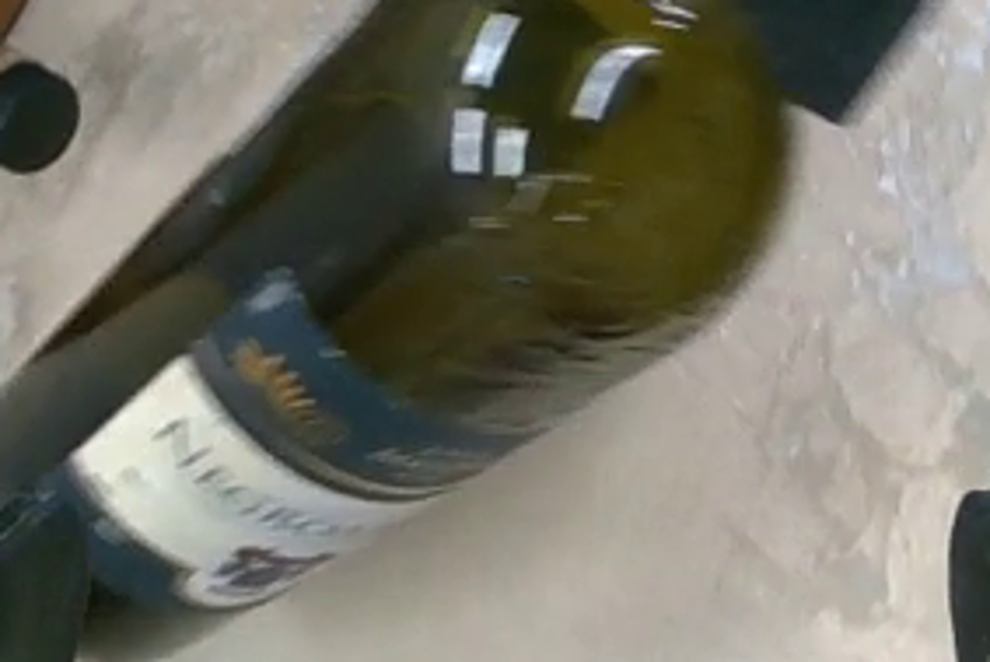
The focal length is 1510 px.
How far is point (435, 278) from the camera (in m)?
0.220
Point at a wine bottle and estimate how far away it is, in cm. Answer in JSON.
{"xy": [477, 225], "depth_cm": 21.5}
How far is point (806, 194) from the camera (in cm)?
38.1
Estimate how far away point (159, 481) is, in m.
0.261
